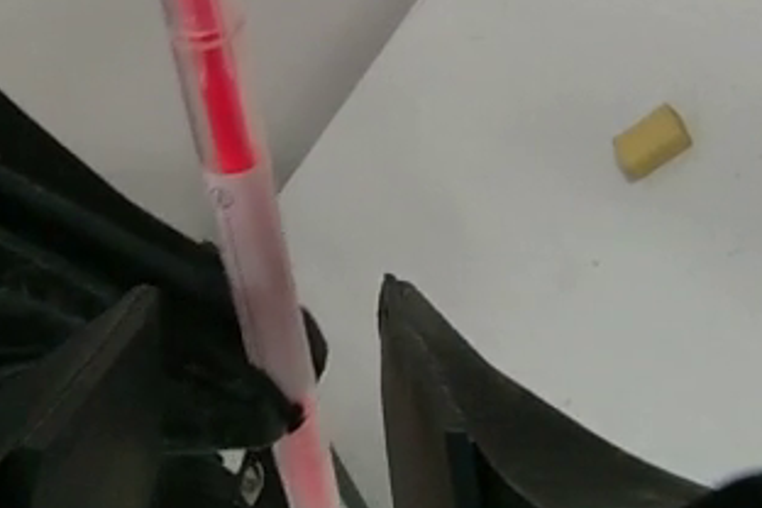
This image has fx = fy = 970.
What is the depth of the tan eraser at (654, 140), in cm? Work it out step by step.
Real span ≈ 3.6 cm
Edge pixels: (617, 165), (682, 122)
Apparent span = √((682 - 617)² + (165 - 122)²) = 78 px
Distance = focal length × real span / apparent span = 970 × 3.6 / 78 = 44.8 cm
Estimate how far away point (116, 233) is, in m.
0.16
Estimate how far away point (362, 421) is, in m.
0.54
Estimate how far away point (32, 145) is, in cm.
17.1
